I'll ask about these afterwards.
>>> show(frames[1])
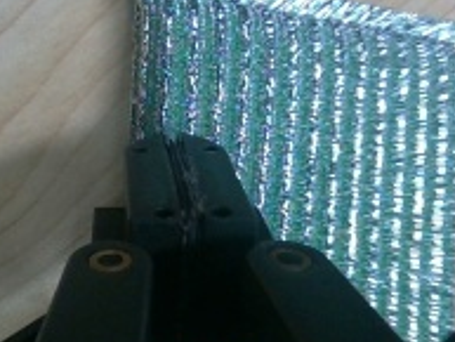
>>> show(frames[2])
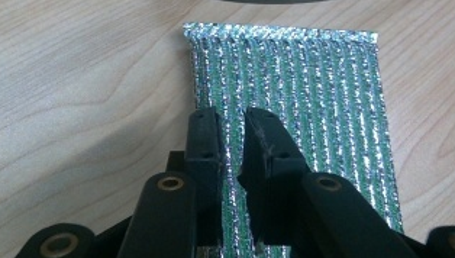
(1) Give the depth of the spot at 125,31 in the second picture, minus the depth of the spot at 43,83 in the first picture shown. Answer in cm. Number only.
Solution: 2.7
